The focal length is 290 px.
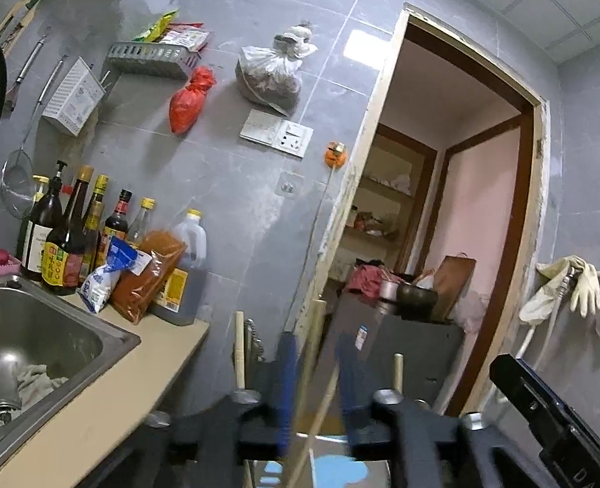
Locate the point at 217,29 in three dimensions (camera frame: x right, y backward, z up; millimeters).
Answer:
(-259, -694, 662)

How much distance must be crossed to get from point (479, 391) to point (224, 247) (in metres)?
0.981

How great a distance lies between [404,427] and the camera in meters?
0.065

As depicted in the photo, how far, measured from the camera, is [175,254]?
580 millimetres

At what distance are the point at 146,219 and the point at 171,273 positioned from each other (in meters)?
0.183

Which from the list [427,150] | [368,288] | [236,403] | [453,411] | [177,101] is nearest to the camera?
[236,403]

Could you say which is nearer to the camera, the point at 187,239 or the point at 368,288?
the point at 187,239

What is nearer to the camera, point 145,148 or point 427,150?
point 145,148

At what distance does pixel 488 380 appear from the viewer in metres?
0.795

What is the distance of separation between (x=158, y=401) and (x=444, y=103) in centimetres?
228.2

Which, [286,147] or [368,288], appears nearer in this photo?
[286,147]

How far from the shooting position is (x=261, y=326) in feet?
2.330

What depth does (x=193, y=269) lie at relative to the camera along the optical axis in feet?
1.977

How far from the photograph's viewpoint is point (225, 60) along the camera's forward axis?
698 millimetres

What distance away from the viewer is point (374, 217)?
84.41 inches

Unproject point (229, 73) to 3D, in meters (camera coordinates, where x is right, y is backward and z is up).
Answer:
(-0.199, -0.699, 0.475)

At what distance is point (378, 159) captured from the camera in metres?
2.174

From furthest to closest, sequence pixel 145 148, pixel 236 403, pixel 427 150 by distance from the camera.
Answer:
pixel 427 150 → pixel 145 148 → pixel 236 403

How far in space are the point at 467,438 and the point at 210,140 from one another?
764mm

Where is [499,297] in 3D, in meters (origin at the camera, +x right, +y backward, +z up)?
(0.741, -0.895, -0.186)

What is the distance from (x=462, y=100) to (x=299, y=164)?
5.430ft

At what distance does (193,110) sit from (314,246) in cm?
45.7

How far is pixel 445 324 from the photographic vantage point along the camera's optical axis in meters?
1.198
